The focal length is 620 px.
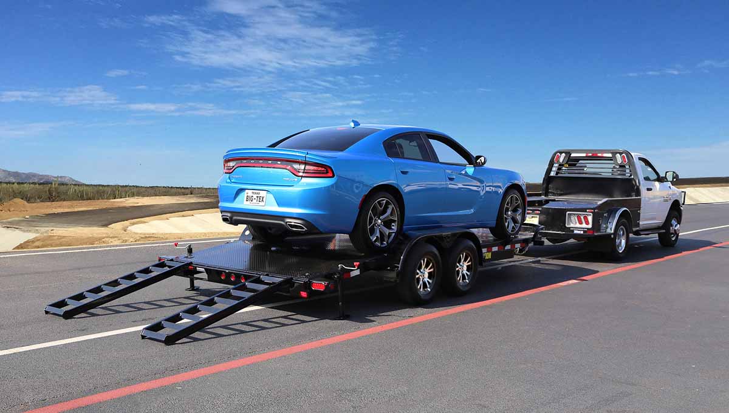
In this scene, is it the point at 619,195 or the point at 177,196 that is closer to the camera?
the point at 619,195

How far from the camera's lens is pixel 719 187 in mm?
46562

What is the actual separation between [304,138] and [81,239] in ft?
29.9

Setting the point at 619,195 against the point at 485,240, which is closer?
the point at 485,240

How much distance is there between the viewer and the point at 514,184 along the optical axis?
31.2 feet

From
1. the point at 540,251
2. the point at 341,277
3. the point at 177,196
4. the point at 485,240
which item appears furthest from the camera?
the point at 177,196

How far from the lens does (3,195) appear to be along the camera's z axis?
3098 cm

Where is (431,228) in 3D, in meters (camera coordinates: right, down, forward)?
(0.87, 0.28, 8.11)

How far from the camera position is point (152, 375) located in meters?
4.75

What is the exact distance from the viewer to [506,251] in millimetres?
8875

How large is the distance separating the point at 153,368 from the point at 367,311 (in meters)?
2.76

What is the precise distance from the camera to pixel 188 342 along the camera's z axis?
5.70m

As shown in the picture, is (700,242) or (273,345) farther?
(700,242)

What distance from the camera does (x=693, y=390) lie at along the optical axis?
471 centimetres

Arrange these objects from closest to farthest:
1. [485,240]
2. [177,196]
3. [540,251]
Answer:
[485,240]
[540,251]
[177,196]

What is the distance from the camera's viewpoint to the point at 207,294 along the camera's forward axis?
787cm

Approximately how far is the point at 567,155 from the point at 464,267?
6535 millimetres

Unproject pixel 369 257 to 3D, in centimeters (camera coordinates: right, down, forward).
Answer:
(5, 57, 706)

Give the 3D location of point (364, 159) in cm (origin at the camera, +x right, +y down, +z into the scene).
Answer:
(0, -53, 697)

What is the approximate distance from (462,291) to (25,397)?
5.06 meters

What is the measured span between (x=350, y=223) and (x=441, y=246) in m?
1.46

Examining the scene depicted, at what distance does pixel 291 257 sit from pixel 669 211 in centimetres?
1024

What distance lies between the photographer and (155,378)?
15.4ft
